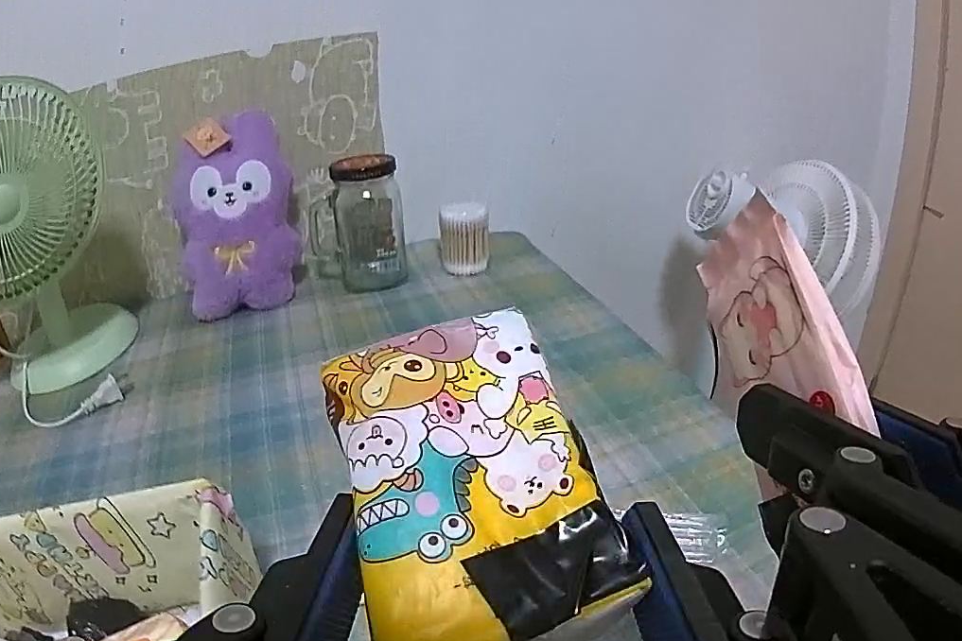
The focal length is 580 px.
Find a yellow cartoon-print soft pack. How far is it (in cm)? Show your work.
Position in the image: (450, 428)
Opposite edges: (355, 516), (587, 465)
Apparent size = √((587 - 355)² + (516 - 465)²) = 238 px
Real size ≈ 4.5 cm
Distance = focal length × real size / apparent size = 580 × 4.5 / 238 = 11.0 cm
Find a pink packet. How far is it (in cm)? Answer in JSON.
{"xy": [771, 313], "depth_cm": 13.3}
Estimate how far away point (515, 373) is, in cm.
12.4
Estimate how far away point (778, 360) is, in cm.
13.1
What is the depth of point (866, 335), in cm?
116.4
